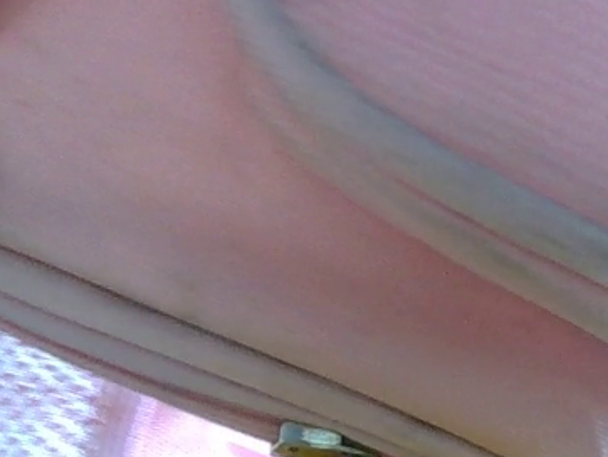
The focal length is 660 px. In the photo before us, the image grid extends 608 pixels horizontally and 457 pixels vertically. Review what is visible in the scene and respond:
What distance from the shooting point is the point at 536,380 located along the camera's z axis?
2.81 inches

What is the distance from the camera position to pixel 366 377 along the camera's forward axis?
74 millimetres

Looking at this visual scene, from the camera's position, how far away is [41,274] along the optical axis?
3.09 inches

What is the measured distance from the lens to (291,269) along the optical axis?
74 millimetres

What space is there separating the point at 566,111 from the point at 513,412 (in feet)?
0.11

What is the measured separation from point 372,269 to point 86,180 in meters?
0.03

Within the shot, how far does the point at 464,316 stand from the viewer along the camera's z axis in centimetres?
7.2

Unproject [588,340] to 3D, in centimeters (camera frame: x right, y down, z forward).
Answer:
(3.1, 1.2, 6.9)

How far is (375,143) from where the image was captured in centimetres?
6.5

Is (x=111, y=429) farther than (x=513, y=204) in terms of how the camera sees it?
Yes

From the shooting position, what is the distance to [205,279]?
0.07 m

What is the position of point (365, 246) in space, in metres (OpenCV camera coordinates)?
(0.007, 0.002, 0.072)

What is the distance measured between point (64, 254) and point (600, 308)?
0.06m

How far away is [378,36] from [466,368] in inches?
1.47

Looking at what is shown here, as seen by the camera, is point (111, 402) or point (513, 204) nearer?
point (513, 204)

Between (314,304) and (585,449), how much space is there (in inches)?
1.38

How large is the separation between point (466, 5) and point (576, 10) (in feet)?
0.04

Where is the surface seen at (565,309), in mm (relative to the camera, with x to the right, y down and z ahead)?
(27, 8, 65)

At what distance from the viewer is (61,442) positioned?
108 millimetres

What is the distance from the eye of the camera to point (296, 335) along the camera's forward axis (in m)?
0.07
